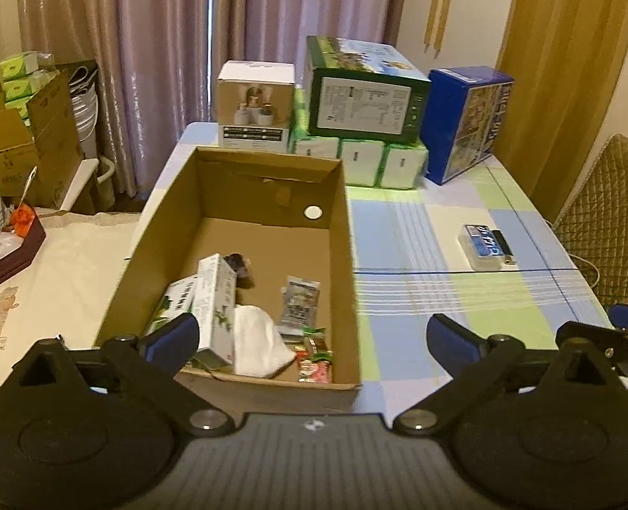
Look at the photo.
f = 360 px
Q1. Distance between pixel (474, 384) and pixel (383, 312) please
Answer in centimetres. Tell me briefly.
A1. I get 41.0 cm.

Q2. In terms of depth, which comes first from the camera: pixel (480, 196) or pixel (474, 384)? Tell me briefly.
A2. Pixel (474, 384), I think.

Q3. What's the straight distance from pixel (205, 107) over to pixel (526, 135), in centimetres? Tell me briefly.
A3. Straight line: 137.3 cm.

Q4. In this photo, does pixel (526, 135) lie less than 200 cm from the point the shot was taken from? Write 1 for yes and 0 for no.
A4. 1

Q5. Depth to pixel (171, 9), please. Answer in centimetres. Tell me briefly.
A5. Roughly 118.5 cm.

